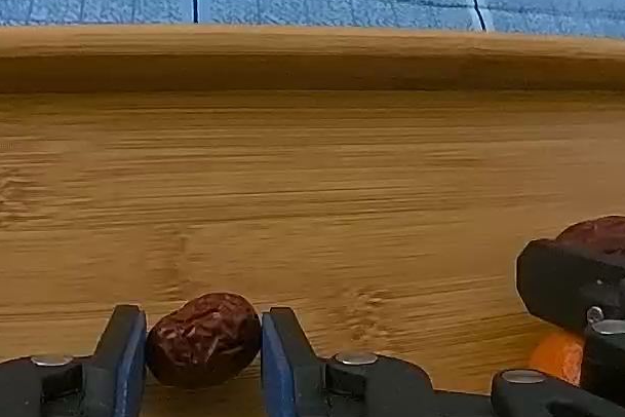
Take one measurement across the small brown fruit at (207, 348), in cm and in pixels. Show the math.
Real size: about 1.8 cm
Endpoints: (182, 306), (226, 380)
Apparent size = sqrt((226 - 182)^2 + (380 - 306)^2) = 86 px
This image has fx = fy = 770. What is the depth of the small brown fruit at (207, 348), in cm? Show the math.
Distance from the camera = focal length * real size / apparent size = 770 * 1.8 / 86 = 16.1 cm
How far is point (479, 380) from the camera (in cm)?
18.1
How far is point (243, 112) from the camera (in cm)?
22.0
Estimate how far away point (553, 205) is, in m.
0.22
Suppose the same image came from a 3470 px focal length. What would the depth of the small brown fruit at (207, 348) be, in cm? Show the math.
Distance from the camera = focal length * real size / apparent size = 3470 * 1.8 / 86 = 72.6 cm
